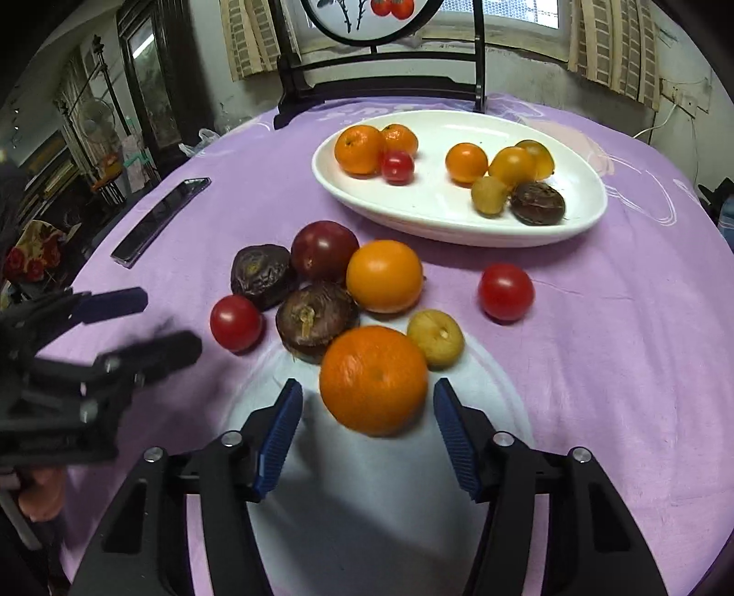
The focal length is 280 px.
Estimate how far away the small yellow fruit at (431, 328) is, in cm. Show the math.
Actual span ≈ 2.7 cm
Endpoints: (419, 311), (455, 361)
Apparent span = √((455 - 419)² + (361 - 311)²) = 62 px
Distance = focal length · actual span / apparent span = 280 · 2.7 / 62 = 12.2 cm
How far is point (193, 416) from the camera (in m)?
0.13
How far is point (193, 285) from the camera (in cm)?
18.9
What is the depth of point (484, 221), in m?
0.18
